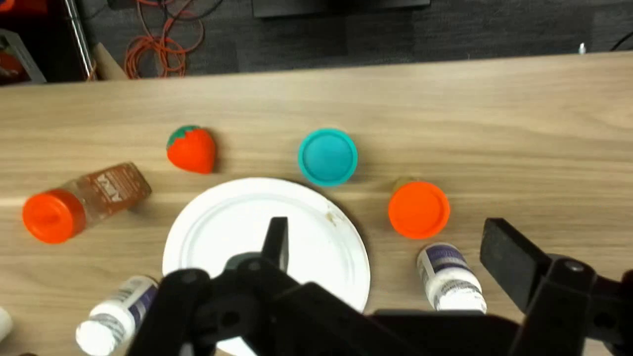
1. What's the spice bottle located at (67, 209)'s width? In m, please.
0.042 m.
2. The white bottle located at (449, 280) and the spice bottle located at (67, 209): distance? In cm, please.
31.4 cm.
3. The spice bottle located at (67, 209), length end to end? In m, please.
0.110 m.
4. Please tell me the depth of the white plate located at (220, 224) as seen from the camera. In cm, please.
37.5 cm.
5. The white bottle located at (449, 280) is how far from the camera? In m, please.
0.307 m.
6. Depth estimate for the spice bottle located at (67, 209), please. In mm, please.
284 mm.
